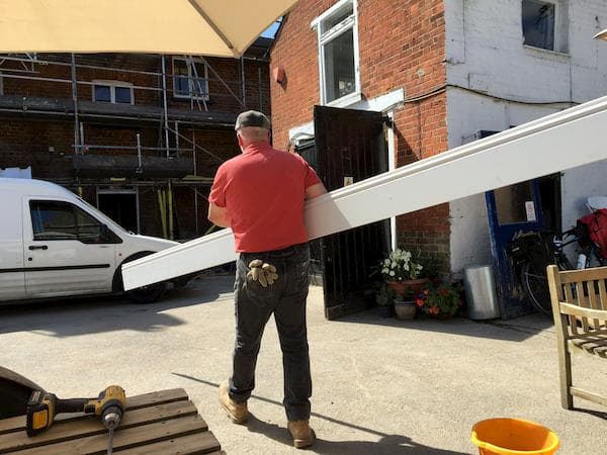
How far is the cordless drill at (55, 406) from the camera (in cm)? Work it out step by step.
Opposite edges: (26, 413), (125, 406)
True span ≈ 35.2 cm
Apparent span = √((125 − 26)² + (413 − 406)²) = 99 px
Focal length ≈ 480 px
Depth = focal length × true span ÷ apparent span = 480 × 35.2 ÷ 99 = 170.7 cm
